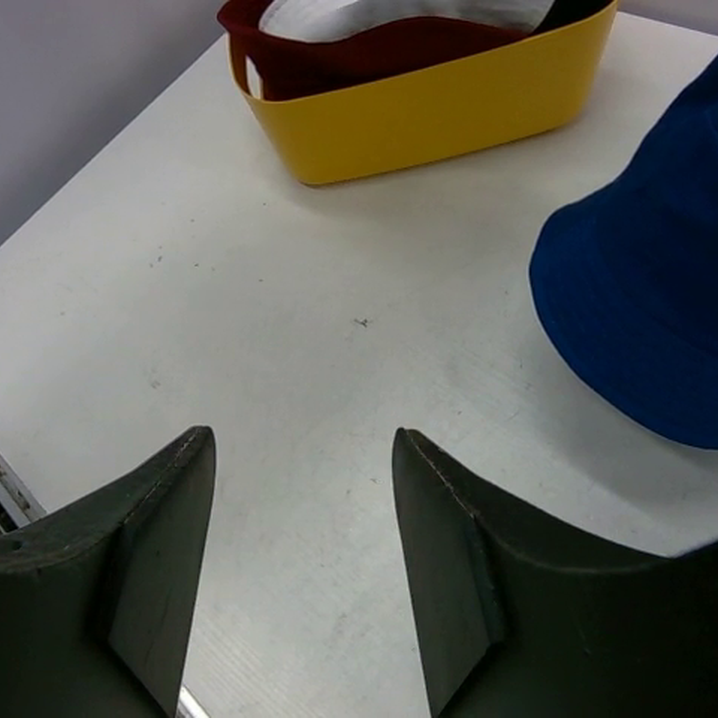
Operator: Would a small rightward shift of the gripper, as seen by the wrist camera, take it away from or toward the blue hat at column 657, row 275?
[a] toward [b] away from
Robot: [a] toward
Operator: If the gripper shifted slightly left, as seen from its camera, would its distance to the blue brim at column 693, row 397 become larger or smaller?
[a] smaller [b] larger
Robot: [b] larger
